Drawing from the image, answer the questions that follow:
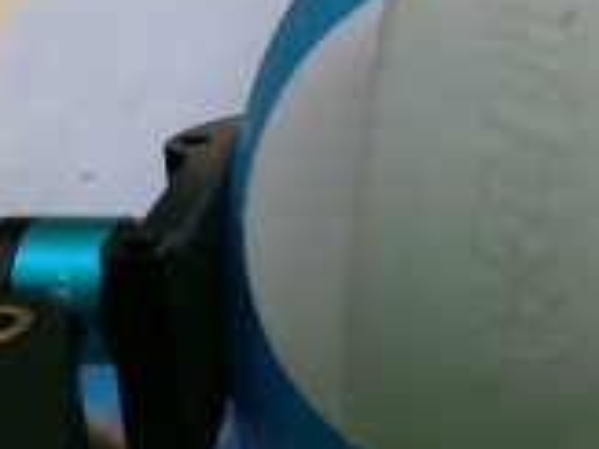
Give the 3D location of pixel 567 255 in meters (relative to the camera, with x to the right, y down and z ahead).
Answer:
(0.021, 0.002, 0.061)

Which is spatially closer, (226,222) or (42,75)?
(226,222)

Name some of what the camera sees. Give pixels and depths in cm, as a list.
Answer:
- white cap (519, 215): 6.1 cm

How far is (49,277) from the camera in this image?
0.275 ft

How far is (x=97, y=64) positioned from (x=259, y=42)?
0.301 ft

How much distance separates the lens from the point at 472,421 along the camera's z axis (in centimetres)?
6.4

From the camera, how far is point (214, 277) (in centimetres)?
8.9

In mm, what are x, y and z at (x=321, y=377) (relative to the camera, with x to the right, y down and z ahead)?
(2, 12, 67)

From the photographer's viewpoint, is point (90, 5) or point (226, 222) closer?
point (226, 222)

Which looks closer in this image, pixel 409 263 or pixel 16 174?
pixel 409 263

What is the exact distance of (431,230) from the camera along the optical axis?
62mm

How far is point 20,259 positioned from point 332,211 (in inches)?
1.40

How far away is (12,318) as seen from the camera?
0.249 feet

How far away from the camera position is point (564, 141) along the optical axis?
6.0 cm

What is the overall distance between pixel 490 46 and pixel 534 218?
14mm

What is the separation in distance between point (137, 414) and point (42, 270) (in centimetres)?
1.7

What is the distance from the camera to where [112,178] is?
0.446 meters

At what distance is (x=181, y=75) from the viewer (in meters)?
0.447
